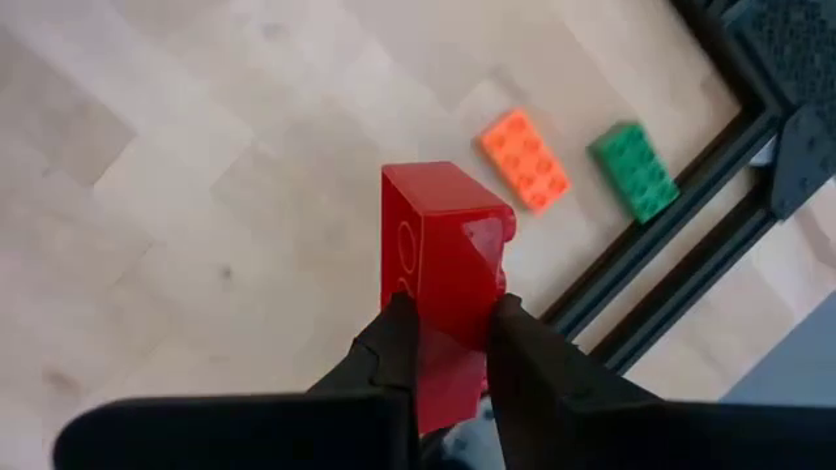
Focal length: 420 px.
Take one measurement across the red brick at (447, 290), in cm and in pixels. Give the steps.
True size ≈ 6.9 cm
Edges: (445, 426), (449, 162)
Apparent size = √((449 - 445)² + (426 - 162)²) = 264 px
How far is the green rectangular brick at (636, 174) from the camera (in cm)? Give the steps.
True size ≈ 6.7 cm
Edges: (609, 129), (660, 212)
Apparent size = √((660 - 609)² + (212 - 129)²) = 97 px
Depth = focal length · true size / apparent size = 420 · 6.7 / 97 = 29.0 cm
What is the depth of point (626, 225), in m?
0.310
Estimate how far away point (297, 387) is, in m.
0.301
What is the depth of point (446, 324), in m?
0.098
